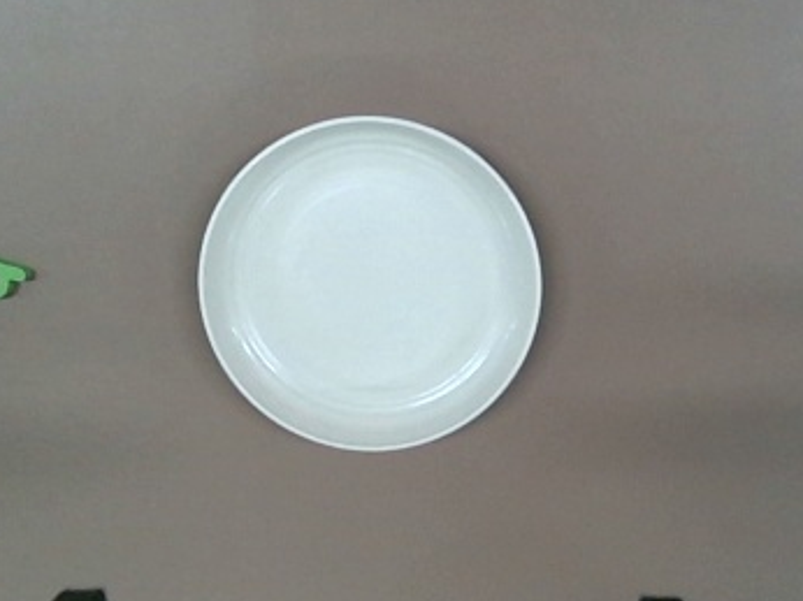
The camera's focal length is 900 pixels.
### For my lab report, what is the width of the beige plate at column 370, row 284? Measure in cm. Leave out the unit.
19.9

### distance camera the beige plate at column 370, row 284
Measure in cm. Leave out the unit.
54.0

